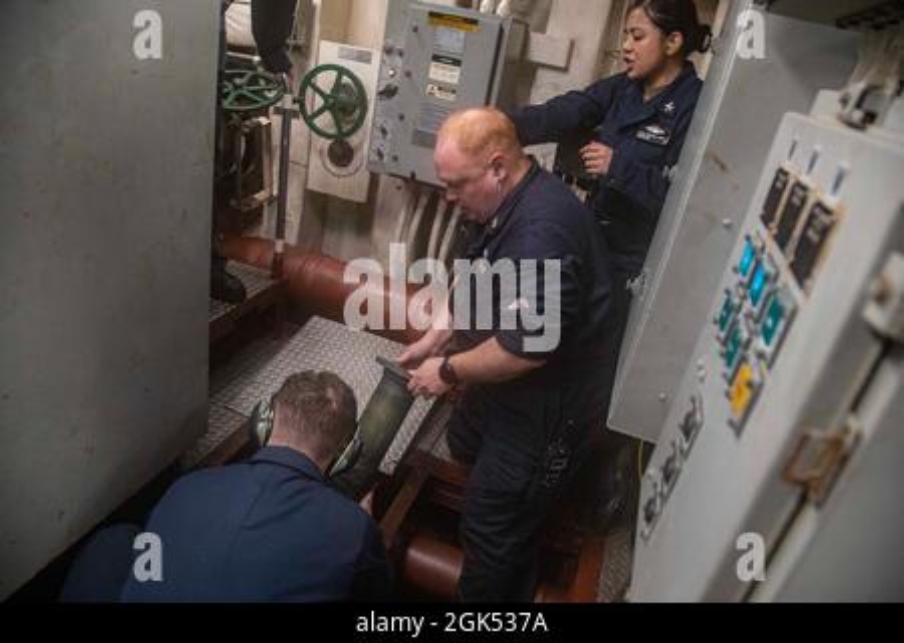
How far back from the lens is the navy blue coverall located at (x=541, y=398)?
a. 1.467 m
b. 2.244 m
b.
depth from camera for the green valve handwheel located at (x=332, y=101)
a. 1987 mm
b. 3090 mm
b.
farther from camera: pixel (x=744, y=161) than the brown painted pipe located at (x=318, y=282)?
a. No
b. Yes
a.
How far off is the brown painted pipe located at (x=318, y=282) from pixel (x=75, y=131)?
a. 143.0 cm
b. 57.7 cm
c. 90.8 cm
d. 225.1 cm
a.
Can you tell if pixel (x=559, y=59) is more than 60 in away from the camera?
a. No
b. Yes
b.
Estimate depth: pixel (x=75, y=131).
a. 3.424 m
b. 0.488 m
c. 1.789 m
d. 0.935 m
c.
